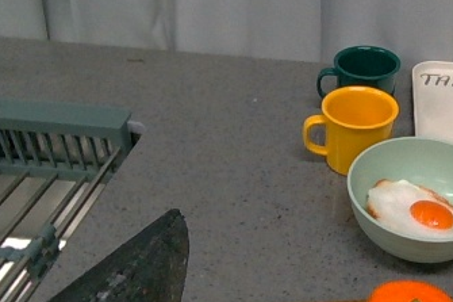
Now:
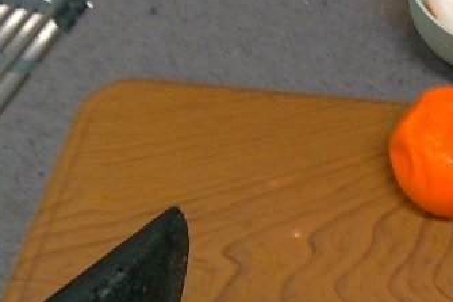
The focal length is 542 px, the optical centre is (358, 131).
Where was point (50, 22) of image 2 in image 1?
[22, 270]
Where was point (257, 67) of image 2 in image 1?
[222, 286]
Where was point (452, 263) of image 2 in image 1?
out of view
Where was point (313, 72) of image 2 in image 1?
[274, 284]
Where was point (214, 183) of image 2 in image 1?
out of view
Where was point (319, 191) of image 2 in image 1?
out of view
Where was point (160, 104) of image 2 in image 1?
out of view
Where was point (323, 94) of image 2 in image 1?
out of view
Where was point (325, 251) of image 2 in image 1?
out of view
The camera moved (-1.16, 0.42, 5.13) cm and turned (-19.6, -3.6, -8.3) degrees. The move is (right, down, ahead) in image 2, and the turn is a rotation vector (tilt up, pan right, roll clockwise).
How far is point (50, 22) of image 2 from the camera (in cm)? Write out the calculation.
In image 1: (22, 270)
Lens distortion: too large to triangulate
Depth ~ 44.8 cm
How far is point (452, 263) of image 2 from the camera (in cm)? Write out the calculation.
In image 1: out of view, so can't triangulate
Depth ~ 31.3 cm
